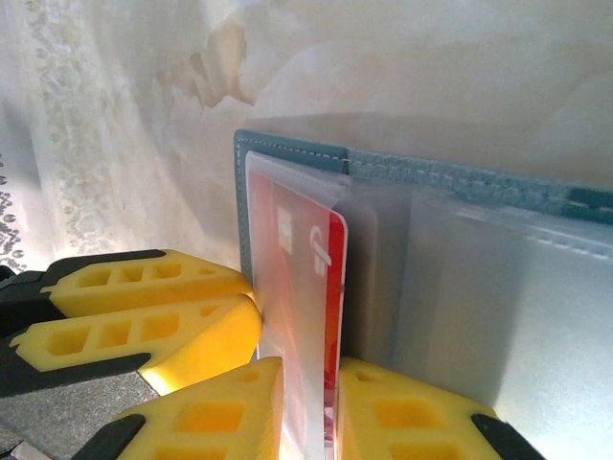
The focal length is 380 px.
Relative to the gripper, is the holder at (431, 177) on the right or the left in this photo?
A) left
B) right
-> B
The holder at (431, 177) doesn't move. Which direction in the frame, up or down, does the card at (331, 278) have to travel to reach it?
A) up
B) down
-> A
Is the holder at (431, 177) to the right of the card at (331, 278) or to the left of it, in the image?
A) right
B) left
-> A
